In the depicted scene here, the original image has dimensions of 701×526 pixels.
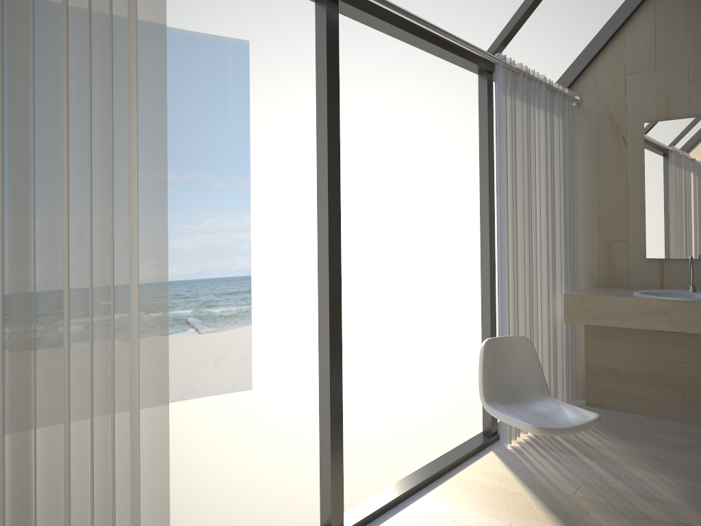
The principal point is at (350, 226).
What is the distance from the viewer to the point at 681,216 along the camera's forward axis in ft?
12.4

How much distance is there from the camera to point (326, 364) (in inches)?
89.3

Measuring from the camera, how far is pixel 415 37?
2.76 metres

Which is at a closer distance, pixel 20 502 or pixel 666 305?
pixel 20 502

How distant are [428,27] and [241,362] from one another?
1185 cm

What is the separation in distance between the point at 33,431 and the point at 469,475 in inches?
85.0

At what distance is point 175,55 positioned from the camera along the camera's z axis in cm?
1278

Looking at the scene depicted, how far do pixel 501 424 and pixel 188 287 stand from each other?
1056 cm

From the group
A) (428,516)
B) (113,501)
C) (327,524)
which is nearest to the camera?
(113,501)

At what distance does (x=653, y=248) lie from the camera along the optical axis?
12.7 feet

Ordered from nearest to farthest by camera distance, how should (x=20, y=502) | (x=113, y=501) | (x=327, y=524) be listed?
(x=20, y=502) < (x=113, y=501) < (x=327, y=524)

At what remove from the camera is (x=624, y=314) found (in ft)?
11.5

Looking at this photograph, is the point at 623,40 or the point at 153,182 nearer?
the point at 153,182

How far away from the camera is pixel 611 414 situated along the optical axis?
383 centimetres

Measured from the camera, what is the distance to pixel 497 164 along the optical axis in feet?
10.5

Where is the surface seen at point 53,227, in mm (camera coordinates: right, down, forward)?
(-661, 1, 1347)

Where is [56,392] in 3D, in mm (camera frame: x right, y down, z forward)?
(-651, 368, 1342)

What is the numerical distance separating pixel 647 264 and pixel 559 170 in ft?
2.74

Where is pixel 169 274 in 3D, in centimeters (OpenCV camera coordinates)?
(-377, 101, 1263)

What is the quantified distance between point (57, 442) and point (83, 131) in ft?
2.29

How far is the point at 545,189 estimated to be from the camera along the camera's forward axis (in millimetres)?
3640

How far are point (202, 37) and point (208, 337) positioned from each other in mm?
6496
